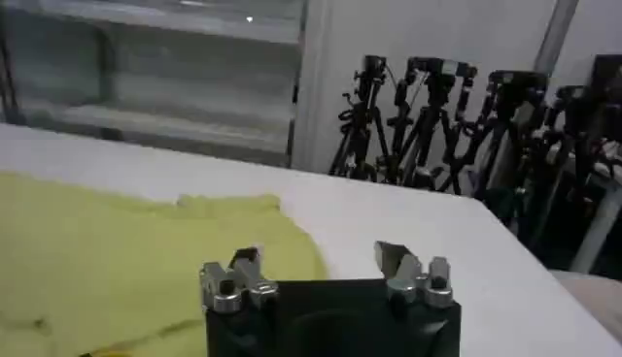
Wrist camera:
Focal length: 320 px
Looking at this photo, what's the depth of the spot at 152,330?
A. 0.272 meters
B. 0.404 meters
C. 0.600 meters
D. 0.890 meters
=> A.
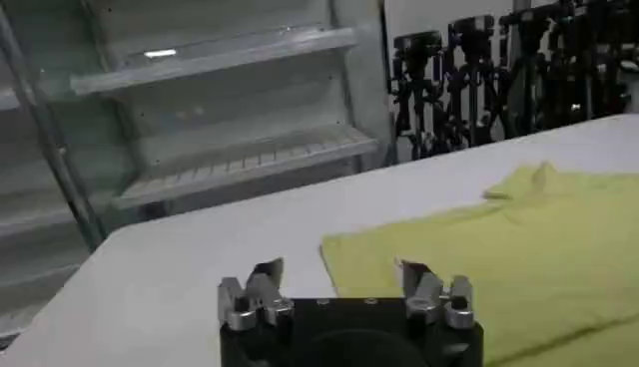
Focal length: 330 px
Looking at this photo, what's the depth of the T-shirt at 499,249?
A. 0.225 meters
B. 1.174 meters
C. 0.677 meters
D. 0.390 meters
=> D.
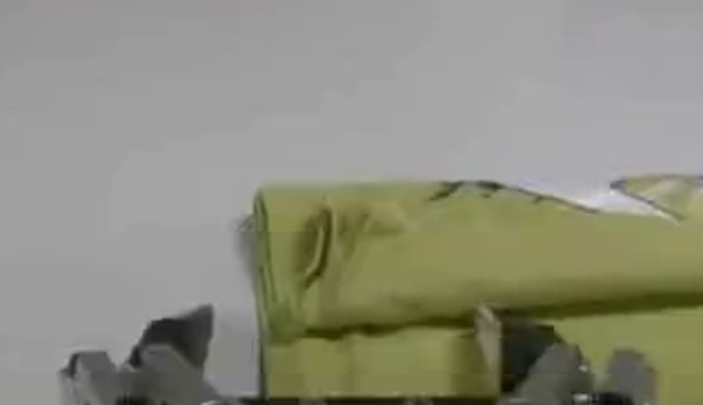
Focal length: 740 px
Looking at this photo, what's the depth of the spot at 488,90?
A. 0.190 meters
B. 0.853 meters
C. 0.403 meters
=> C.
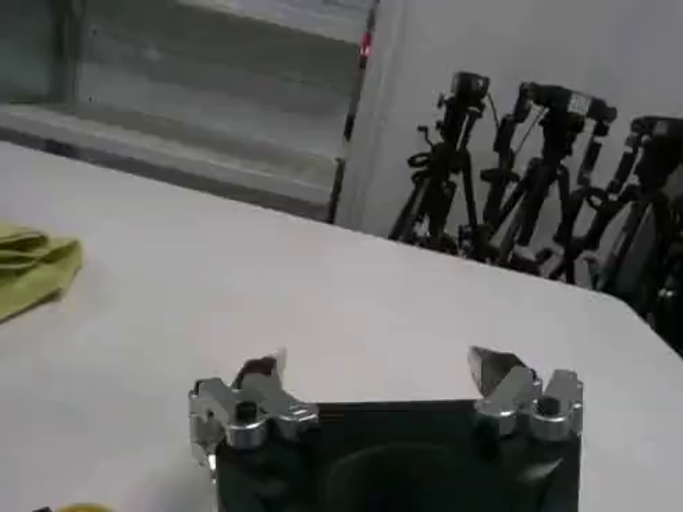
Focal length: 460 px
Looking at this photo, what's the depth of the spot at 530,88?
A. 1.845 meters
B. 1.074 meters
C. 0.626 meters
D. 0.364 meters
=> B.
